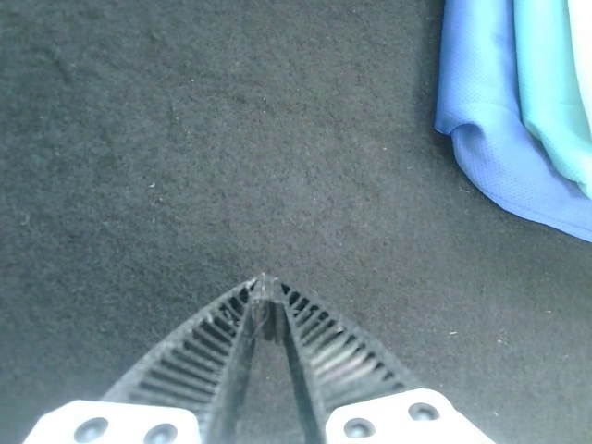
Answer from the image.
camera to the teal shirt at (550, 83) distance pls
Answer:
I'd say 6.7 in.
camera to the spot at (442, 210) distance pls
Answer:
I'd say 6.8 in.
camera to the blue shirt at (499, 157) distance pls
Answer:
I'd say 6.5 in.
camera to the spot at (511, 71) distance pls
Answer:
I'd say 7.0 in.
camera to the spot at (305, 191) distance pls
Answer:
I'd say 6.5 in.
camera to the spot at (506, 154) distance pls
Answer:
I'd say 6.5 in.
